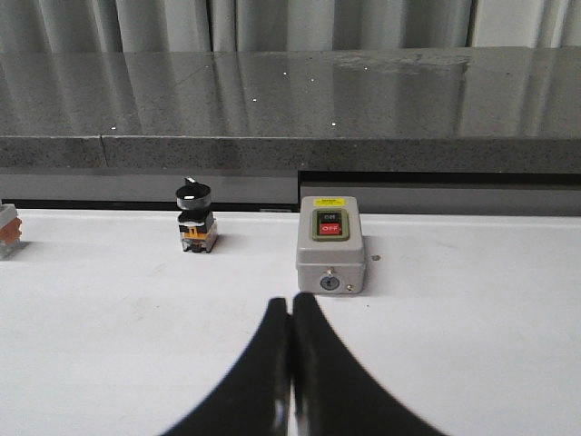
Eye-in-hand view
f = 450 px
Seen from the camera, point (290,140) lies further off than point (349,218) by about 0.071 m.
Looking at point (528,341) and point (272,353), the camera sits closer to point (272,353).
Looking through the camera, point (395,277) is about 0.419 m away.
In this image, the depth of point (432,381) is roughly 0.314 m.
